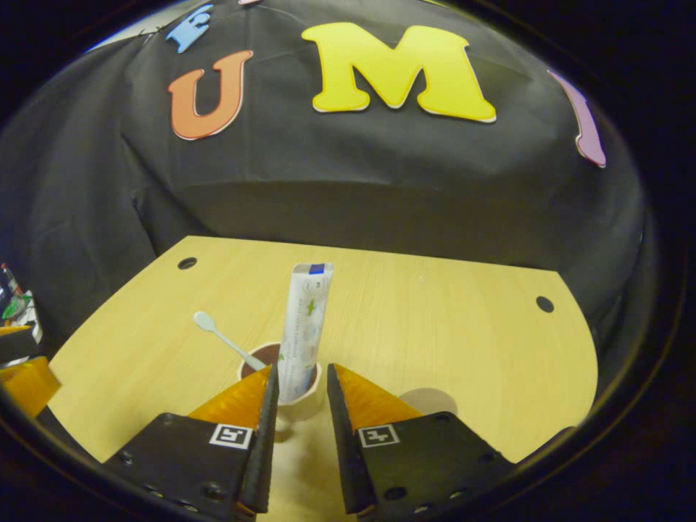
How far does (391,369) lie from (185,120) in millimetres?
786

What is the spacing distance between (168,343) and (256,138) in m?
0.50

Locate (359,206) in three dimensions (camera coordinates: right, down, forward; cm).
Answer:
(2.8, -13.0, 47.7)

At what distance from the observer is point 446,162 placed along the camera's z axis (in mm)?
383

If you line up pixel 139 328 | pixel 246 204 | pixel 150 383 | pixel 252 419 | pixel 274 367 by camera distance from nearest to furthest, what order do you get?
pixel 252 419 → pixel 274 367 → pixel 150 383 → pixel 139 328 → pixel 246 204

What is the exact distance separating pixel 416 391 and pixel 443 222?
366 mm

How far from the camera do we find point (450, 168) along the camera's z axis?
388mm

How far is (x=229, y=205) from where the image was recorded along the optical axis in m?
0.52

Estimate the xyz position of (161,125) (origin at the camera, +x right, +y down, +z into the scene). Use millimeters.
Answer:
(-519, -477, 399)

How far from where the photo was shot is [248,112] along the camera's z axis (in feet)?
1.28

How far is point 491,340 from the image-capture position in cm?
30.1

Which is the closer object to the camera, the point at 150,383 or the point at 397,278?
the point at 150,383

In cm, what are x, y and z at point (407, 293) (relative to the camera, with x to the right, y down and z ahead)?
(10.7, 6.5, 40.2)

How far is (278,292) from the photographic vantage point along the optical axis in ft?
1.29

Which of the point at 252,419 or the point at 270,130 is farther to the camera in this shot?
the point at 270,130

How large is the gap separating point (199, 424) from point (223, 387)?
226 mm

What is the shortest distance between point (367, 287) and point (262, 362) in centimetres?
25.7

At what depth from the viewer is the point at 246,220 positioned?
0.54 meters

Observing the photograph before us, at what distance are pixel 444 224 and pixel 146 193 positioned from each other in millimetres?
877

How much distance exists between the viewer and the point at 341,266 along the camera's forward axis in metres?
0.47

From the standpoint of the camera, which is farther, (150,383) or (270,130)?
(270,130)

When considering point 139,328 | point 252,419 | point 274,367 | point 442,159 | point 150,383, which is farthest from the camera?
point 442,159

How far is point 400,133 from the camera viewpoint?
14.93 inches
